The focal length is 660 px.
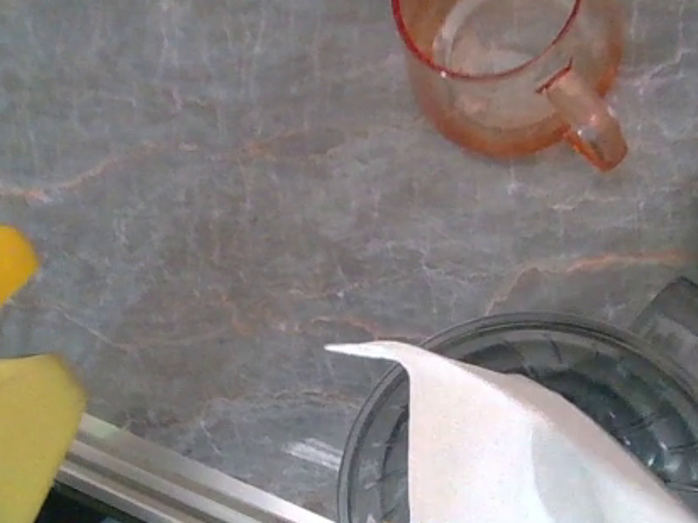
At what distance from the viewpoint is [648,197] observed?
1.014ft

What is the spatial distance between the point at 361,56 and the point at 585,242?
0.156 metres

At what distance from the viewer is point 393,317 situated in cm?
35.4

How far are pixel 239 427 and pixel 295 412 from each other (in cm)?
3.7

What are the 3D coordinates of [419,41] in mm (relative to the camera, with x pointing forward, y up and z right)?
(343, 112, 36)

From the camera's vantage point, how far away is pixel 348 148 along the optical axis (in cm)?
36.8

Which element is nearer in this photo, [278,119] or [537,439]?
[537,439]

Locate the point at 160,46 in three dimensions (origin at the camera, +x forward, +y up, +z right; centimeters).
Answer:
(41.6, 12.7, -11.1)

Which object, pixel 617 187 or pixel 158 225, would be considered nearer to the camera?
pixel 617 187

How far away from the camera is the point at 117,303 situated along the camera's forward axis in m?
0.422

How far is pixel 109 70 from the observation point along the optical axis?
429 mm

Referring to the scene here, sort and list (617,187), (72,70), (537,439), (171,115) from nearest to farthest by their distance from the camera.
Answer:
(537,439) < (617,187) < (171,115) < (72,70)

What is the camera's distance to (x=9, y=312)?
454 millimetres

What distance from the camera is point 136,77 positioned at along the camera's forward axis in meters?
0.422

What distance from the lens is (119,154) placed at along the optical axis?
0.424 meters

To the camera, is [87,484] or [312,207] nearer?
[312,207]

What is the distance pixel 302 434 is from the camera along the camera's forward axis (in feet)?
1.220

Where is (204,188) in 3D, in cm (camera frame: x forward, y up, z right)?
(40.1, 4.2, -8.4)

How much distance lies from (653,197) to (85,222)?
33.3 centimetres

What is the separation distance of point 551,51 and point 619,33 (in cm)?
9.7

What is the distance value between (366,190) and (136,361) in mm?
179

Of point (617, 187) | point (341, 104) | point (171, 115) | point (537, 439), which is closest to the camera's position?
point (537, 439)

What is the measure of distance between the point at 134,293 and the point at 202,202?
0.237 feet
